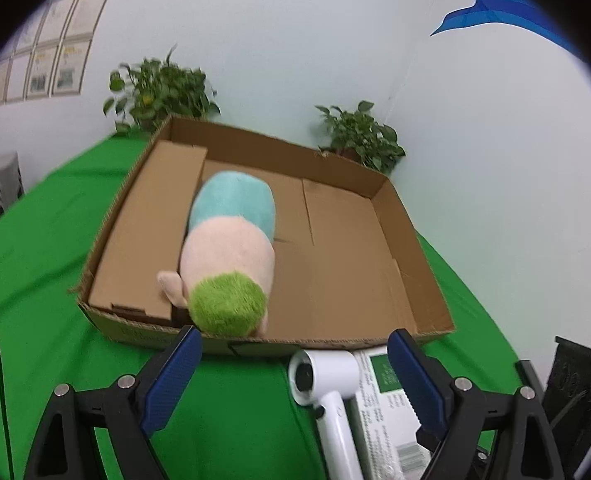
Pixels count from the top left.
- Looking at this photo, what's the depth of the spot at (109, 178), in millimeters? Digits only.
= 446
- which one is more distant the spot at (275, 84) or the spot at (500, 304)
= spot at (275, 84)
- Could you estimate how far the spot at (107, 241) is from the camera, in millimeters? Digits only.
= 208
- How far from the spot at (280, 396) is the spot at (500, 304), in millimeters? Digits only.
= 682
